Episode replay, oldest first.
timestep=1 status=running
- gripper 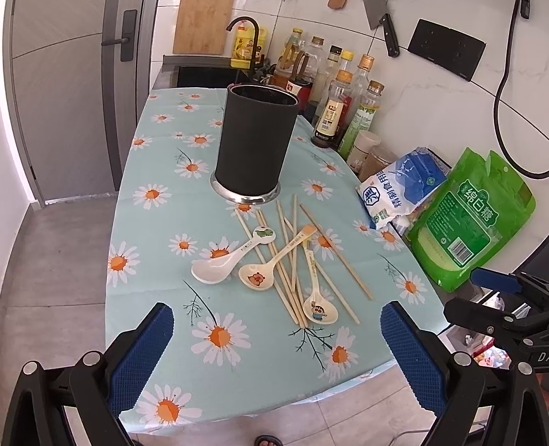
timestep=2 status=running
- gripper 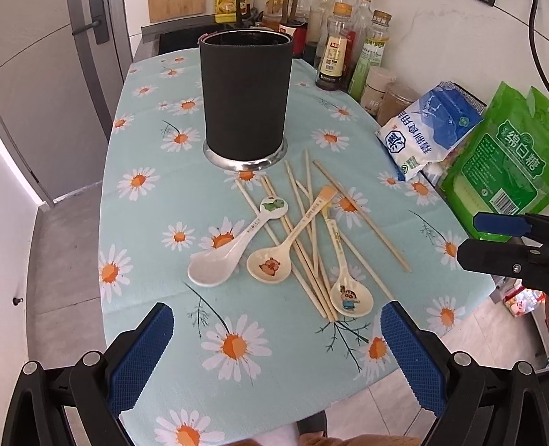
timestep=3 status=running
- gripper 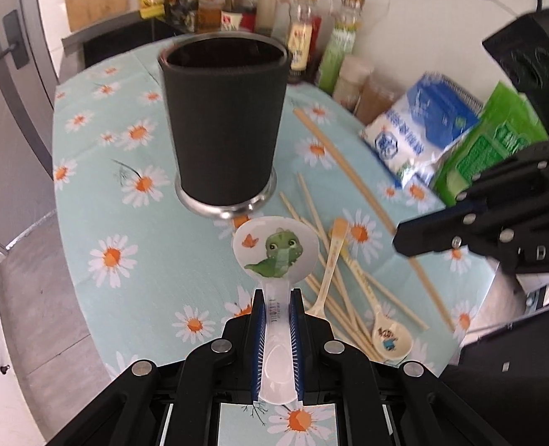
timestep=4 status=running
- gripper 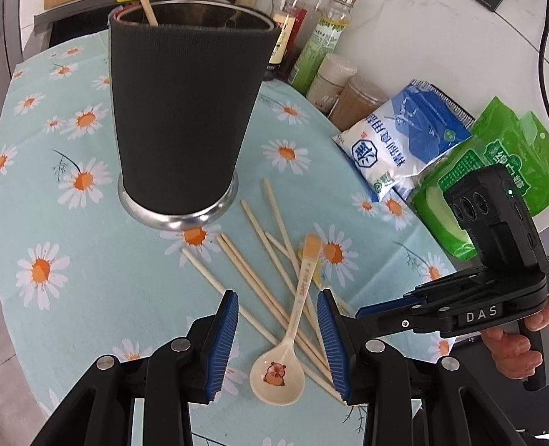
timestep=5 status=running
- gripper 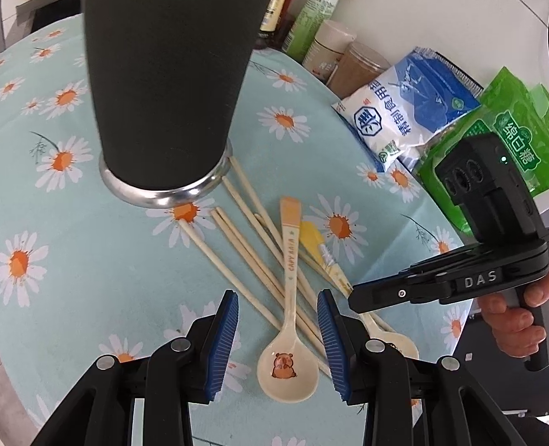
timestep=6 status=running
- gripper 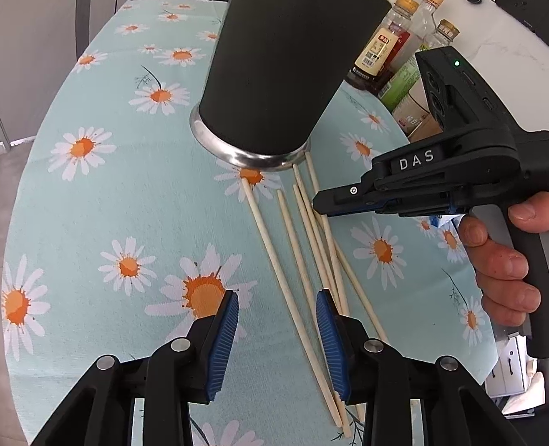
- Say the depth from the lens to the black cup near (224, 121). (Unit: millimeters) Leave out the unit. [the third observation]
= 177
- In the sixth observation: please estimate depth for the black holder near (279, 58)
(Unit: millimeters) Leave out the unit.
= 137
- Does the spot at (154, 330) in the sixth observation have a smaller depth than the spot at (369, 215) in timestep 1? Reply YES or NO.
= YES
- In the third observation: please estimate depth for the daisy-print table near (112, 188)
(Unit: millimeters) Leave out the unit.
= 279
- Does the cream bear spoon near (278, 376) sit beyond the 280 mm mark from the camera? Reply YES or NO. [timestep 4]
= NO
